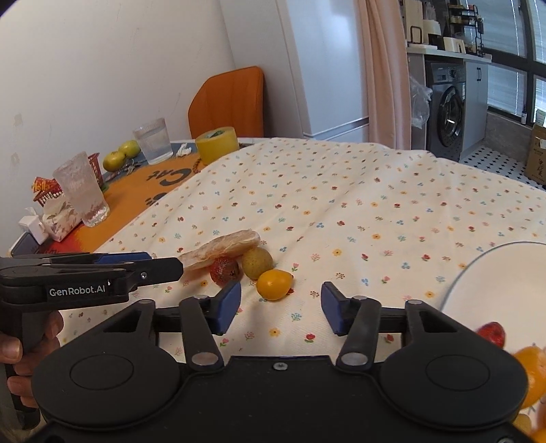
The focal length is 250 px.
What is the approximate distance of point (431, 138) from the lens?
1.300 meters

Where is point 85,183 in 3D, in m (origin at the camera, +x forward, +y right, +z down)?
(0.342, -0.341, -0.074)

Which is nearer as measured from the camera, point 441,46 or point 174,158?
point 174,158

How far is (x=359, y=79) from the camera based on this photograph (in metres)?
0.896

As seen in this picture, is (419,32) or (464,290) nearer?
(464,290)

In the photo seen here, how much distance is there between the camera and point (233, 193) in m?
0.342

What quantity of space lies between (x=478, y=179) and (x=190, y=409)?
1.254 ft

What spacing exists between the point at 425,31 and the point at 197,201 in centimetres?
193.1

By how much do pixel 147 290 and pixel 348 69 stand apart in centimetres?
101.1

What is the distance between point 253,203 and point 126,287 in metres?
0.205

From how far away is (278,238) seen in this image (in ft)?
0.835

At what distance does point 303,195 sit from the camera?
308mm

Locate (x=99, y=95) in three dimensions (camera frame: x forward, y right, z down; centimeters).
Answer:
(82.8, -83.1, -59.7)

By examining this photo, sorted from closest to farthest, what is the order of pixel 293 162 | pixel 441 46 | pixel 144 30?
pixel 293 162 < pixel 144 30 < pixel 441 46

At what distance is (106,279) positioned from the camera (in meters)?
0.117

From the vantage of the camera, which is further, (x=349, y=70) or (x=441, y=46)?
(x=441, y=46)

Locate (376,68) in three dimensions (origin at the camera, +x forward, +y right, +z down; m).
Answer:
(0.872, 0.400, -0.664)

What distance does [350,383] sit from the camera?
0.048 metres

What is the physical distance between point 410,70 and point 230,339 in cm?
149.9

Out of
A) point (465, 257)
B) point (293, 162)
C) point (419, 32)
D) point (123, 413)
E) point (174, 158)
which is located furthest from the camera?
point (419, 32)

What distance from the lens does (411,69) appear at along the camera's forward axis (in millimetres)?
1069

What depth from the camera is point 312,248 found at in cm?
22.6

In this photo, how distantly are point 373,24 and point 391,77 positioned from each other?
256 millimetres
